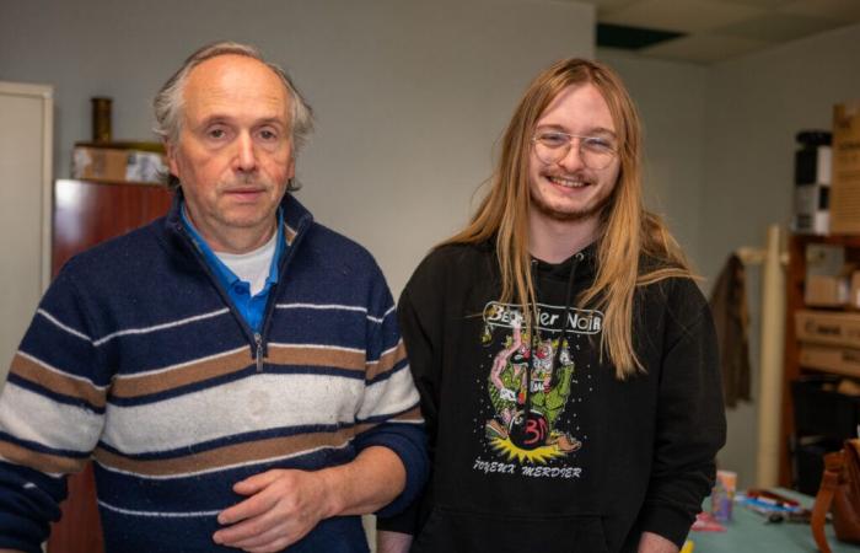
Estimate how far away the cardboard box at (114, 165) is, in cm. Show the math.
Endpoints: (72, 162), (167, 169)
Actual span ≈ 35.9 cm
Apparent span = √((167 - 72)² + (169 - 162)²) = 95 px
Focal length ≈ 810 px
Distance from the camera = focal length × actual span / apparent span = 810 × 35.9 / 95 = 306.1 cm
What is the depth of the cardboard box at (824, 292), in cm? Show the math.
Endpoints: (804, 291), (849, 291)
Actual span ≈ 21.8 cm
Apparent span = 849 - 804 = 45 px
Distance from the camera = focal length × actual span / apparent span = 810 × 21.8 / 45 = 392.4 cm
